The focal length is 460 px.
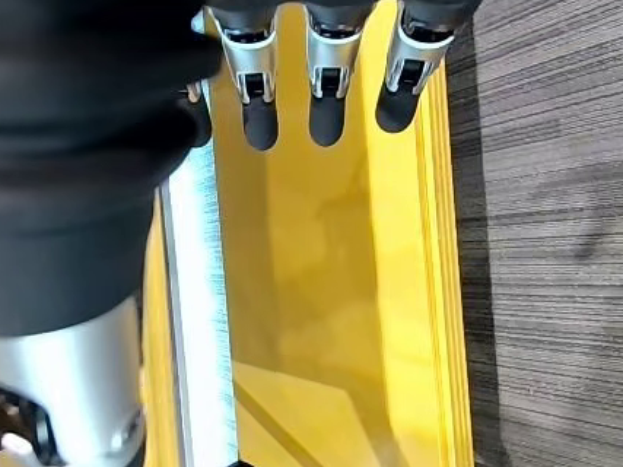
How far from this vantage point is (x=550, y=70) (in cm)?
55.3

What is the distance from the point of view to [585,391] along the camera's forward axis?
1.847 feet

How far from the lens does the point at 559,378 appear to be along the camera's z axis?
579 mm

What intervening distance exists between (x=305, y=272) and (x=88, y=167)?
1.891 feet

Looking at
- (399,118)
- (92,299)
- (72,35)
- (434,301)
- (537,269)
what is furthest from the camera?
(537,269)

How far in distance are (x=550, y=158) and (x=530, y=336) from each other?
22.3 centimetres

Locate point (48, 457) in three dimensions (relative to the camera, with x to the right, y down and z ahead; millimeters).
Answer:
(-42, 36, 74)

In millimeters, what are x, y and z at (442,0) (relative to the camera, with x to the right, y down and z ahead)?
(24, -44, 85)

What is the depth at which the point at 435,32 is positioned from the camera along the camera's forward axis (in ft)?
0.398

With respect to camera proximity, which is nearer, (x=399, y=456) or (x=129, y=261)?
(x=129, y=261)

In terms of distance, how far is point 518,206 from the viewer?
58.9 cm

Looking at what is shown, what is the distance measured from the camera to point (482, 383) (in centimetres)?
64.0

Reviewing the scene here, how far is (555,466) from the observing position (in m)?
0.591

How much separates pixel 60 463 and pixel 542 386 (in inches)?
24.88

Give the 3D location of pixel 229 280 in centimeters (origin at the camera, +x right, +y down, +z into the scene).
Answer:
(-14.5, 8.3, 81.4)

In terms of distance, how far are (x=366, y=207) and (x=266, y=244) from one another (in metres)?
0.221

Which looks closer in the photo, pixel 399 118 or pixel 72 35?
pixel 72 35

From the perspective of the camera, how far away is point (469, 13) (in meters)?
0.104

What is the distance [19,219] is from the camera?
5.3 cm

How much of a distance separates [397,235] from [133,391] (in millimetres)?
435

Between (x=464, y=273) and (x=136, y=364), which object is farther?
(x=464, y=273)

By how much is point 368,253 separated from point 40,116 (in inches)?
19.55

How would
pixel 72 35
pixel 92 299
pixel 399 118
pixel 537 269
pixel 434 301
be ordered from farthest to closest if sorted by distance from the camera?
pixel 537 269, pixel 434 301, pixel 399 118, pixel 92 299, pixel 72 35
